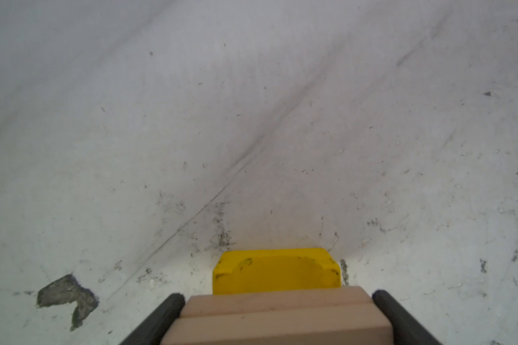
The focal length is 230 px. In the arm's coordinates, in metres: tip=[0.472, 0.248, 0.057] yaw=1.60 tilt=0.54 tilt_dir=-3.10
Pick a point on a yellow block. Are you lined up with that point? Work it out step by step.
Yellow block: at (319, 276)
Spot straight below the gripper: (273, 303)
Offset right in the picture ≈ 0.021 m
Offset up in the picture ≈ 0.007 m
Picture right, in the arm's axes = (cos(yaw), sin(yaw)) = (cos(1.60), sin(1.60)) = (-0.029, 1.000)
Picture up, in the arm's axes = (-sin(yaw), cos(yaw)) = (-1.000, -0.029)
Move = offset right · picture right + offset up · picture up = 0.021 · (-0.029, 1.000) + 0.007 · (-1.000, -0.029) = (-0.008, 0.021) m
Target = tip + move = (0.472, 0.248) + (-0.008, 0.021) = (0.464, 0.269) m
Distance to move = √((-0.008)² + 0.021²) = 0.022 m
Lined up (within 0.02 m)? 0.022 ≥ 0.02, so no
